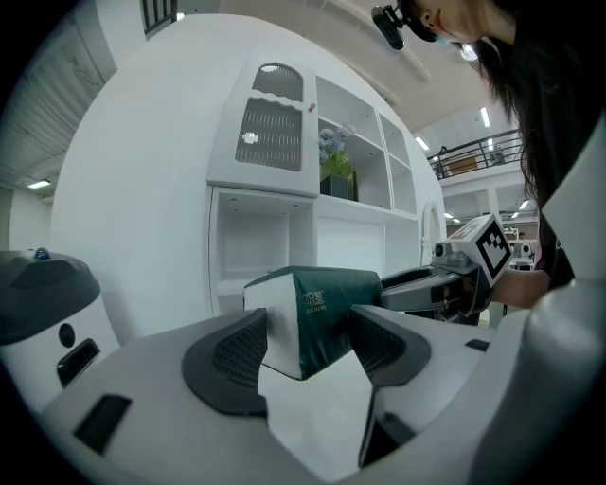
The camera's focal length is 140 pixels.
### What distance separates the shelf seen at x=256, y=245 from the camera? Round it. Don't use digits.
fifty-nine centimetres

### i need the depth for the pack seen at x=326, y=308
Round it. Don't use digits.
ten centimetres

### Camera-to-pixel x=389, y=263 range? Round it. Don't use digits.
ninety centimetres

### distance from camera to pixel x=226, y=169? Round it. Don't use digits.
thirty centimetres

### What is the distance between the pack seen at x=326, y=308 and the shelf seen at x=256, y=245, measured point to point? Round it. Don't use digits.
fifty-three centimetres

### Between pixel x=238, y=248 and pixel x=354, y=180, which is at greater depth?
pixel x=354, y=180

### What distance is pixel x=207, y=332 from the camera at? Round it. Don't use digits.
seven centimetres

